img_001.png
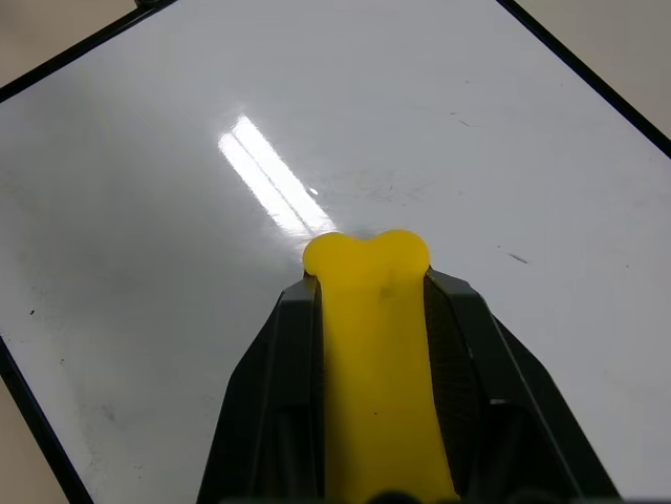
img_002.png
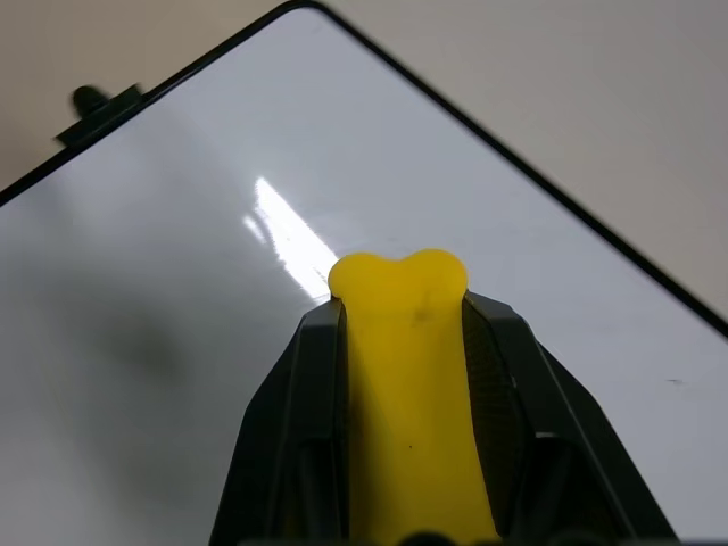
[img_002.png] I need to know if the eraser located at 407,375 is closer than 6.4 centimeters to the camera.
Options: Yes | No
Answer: No
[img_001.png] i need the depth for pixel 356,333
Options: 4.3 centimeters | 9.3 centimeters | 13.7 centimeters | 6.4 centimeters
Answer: 9.3 centimeters
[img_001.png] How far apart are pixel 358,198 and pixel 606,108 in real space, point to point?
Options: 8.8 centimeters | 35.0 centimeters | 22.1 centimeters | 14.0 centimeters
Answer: 8.8 centimeters
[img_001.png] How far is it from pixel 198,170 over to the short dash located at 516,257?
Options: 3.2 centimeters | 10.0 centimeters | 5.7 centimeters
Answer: 10.0 centimeters
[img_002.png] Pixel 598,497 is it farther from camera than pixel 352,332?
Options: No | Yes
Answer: No
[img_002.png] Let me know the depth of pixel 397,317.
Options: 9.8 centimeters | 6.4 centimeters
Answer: 9.8 centimeters
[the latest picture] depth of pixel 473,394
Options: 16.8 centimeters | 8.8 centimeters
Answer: 8.8 centimeters
